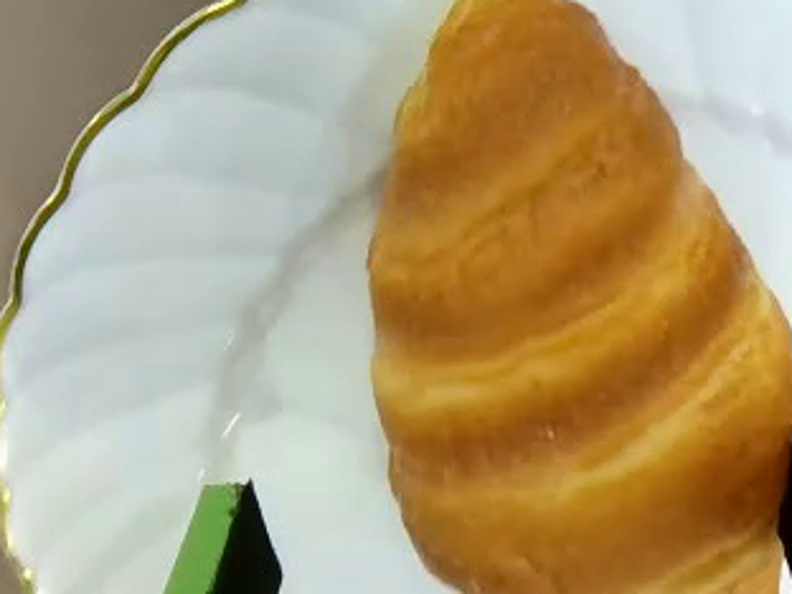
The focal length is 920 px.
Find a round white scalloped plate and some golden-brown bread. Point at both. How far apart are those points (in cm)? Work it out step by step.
Round white scalloped plate: pixel (166, 257), depth ≈ 14.5 cm
Golden-brown bread: pixel (569, 336), depth ≈ 12.8 cm
Difference across the image ≈ 6.4 cm
Depth difference = 14.5 − 12.8 = 1.7 cm
Distance = √(difference across the image² + depth difference²) = √(6.4² + 1.7²) = 6.6 cm
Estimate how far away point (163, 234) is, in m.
0.144
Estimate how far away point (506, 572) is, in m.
0.137
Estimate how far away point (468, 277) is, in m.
0.129
